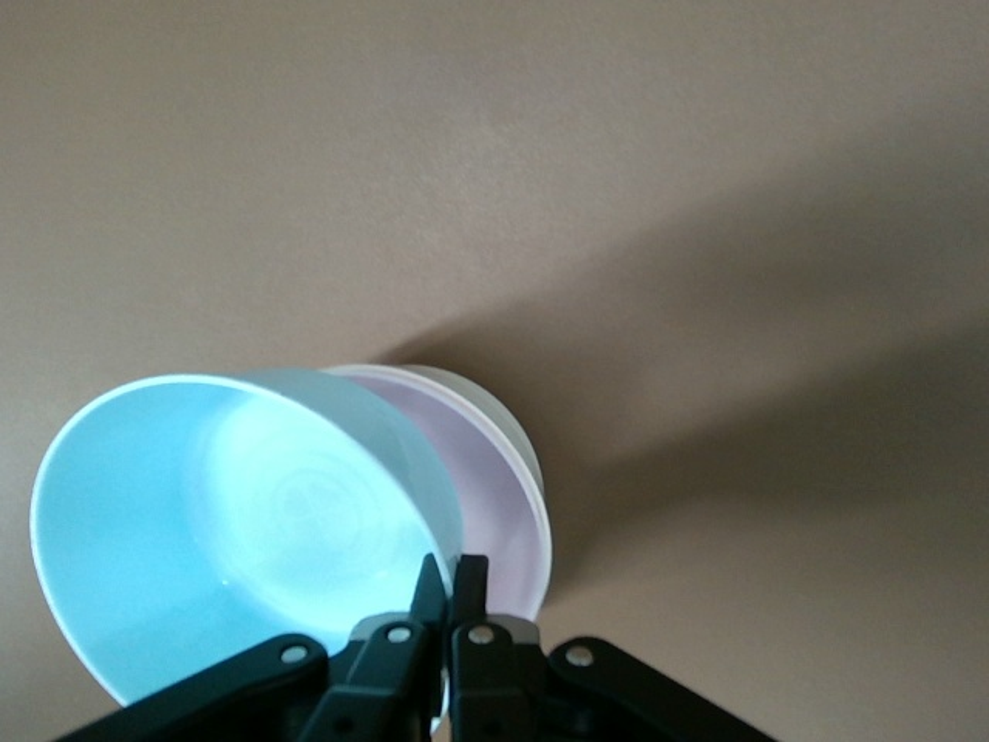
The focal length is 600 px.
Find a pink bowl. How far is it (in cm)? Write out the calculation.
Location: (504, 493)
Edges: (406, 367), (548, 583)
Span in pixels = √((548 − 406)² + (583 − 367)²) = 258 px
Real span ≈ 9.6 cm
Depth = focal length × real span ÷ span in pixels = 600 × 9.6 ÷ 258 = 22.3 cm
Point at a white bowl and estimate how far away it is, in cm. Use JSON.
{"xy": [510, 424], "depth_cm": 22.5}
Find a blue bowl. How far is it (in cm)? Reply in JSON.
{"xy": [232, 526], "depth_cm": 19.2}
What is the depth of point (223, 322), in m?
0.256
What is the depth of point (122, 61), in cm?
23.8
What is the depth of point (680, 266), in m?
0.205
